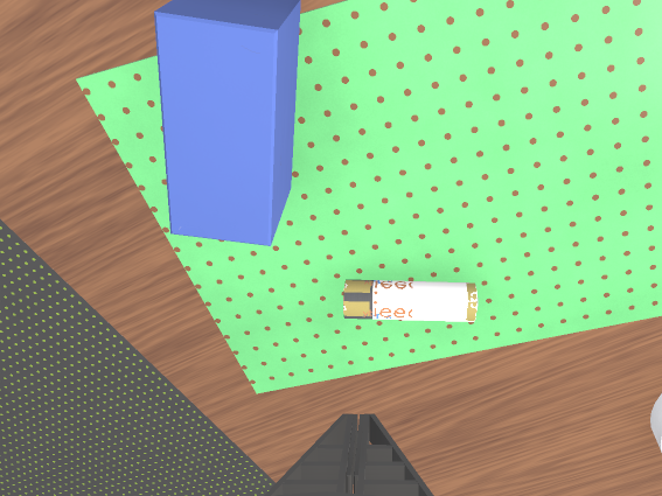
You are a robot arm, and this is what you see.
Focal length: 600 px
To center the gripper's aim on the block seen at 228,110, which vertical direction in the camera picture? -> up
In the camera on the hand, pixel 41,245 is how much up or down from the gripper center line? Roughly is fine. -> up 1 centimeter
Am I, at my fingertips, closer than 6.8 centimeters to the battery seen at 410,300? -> no
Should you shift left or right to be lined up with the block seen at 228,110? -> left
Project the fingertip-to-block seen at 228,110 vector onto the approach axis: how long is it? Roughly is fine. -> 7 centimeters
